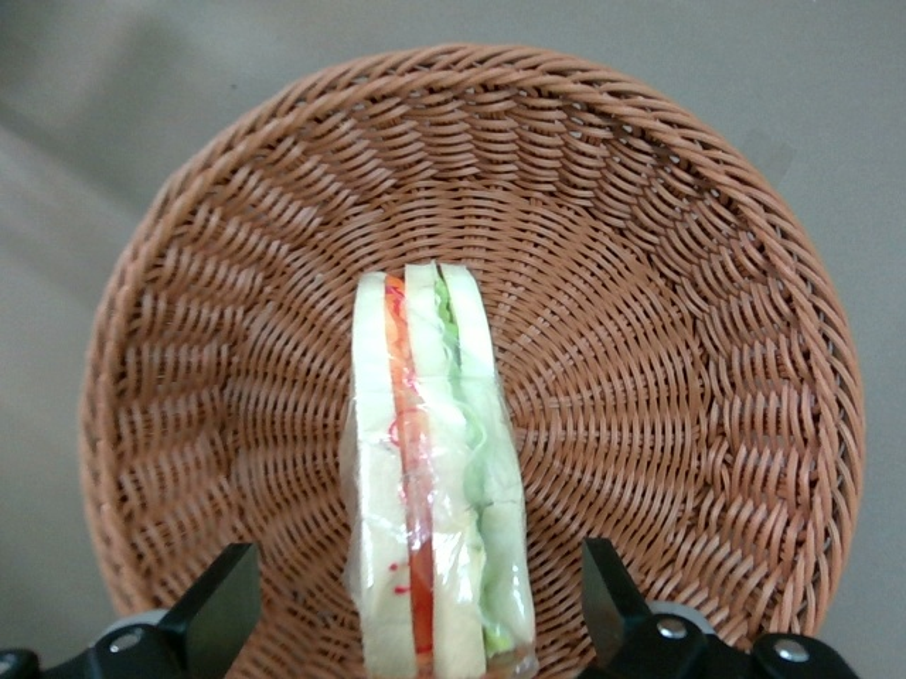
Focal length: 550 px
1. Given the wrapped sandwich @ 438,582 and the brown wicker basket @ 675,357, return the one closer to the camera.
The wrapped sandwich
